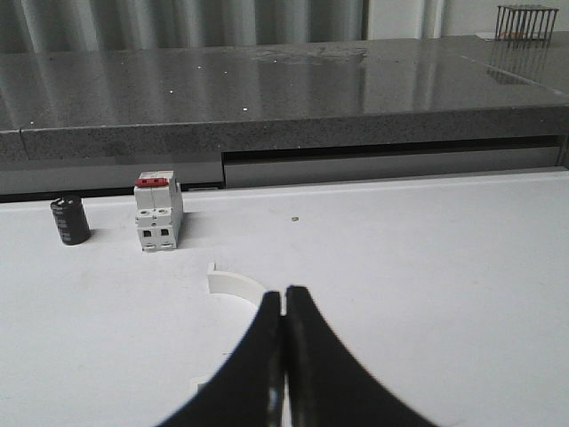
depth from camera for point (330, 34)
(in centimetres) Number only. 101.4
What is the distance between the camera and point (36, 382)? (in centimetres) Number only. 31.3
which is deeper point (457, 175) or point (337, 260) point (457, 175)
